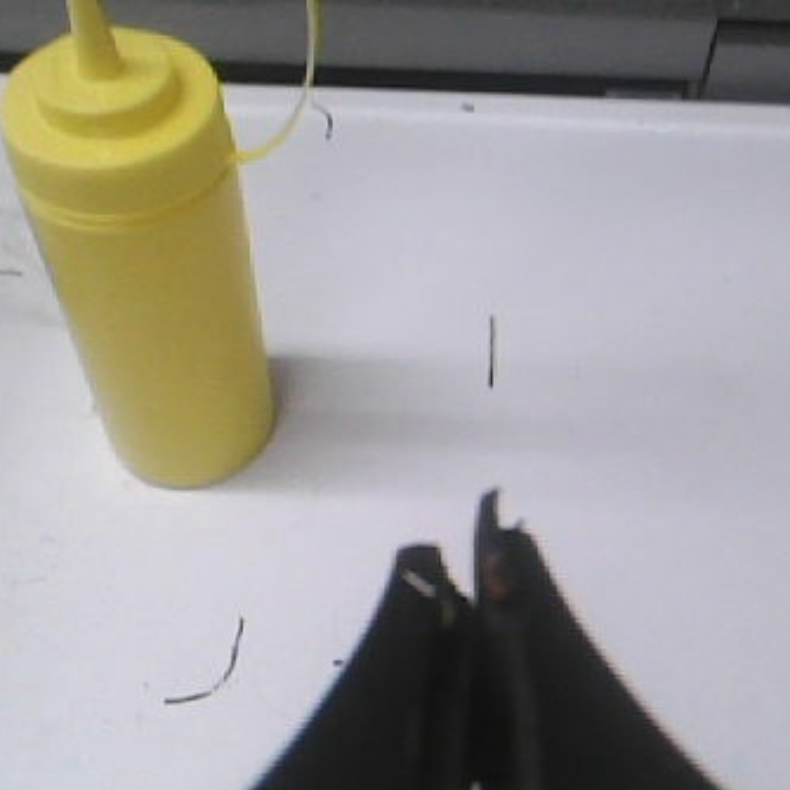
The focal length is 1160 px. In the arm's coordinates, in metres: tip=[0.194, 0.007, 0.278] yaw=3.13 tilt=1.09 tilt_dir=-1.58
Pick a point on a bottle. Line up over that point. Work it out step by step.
Bottle: at (152, 258)
Where the gripper would land: below the image
Gap right in the image: about -0.089 m
Gap up in the image: about 0.179 m
Image right, in the arm's axes = (cos(yaw), sin(yaw)) = (cos(3.13), sin(3.13)) = (-1.000, 0.012)
Image up, in the arm's axes = (-sin(yaw), cos(yaw)) = (-0.012, -1.000)
Move = gap right * image right + gap up * image up = -0.089 * (-1.000, 0.012) + 0.179 * (-0.012, -1.000) = (0.087, -0.180) m
Goal = tip + move = (0.194, 0.007) + (0.087, -0.180) = (0.281, -0.173) m
Distance to move = sqrt(0.087^2 + (-0.180)^2) = 0.200 m
Lined up before the move (within 0.02 m)? 0.200 >= 0.02, so no
